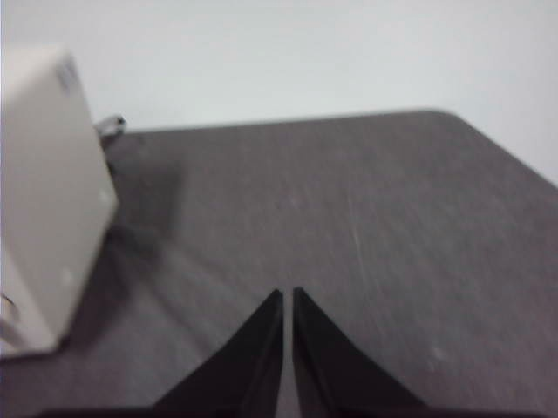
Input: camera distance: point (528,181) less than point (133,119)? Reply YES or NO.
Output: YES
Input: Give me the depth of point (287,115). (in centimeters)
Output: 71.1
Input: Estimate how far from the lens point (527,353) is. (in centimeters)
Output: 31.0
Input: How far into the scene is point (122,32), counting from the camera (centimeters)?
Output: 60.3
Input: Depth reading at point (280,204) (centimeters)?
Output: 49.0
